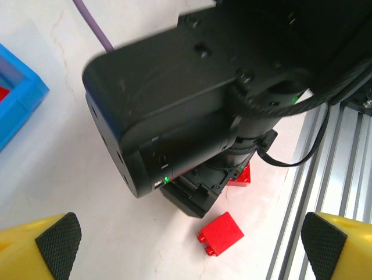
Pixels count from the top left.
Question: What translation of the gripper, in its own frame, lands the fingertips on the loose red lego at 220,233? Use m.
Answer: 0.036 to the right, 0.129 down, 0.112 forward

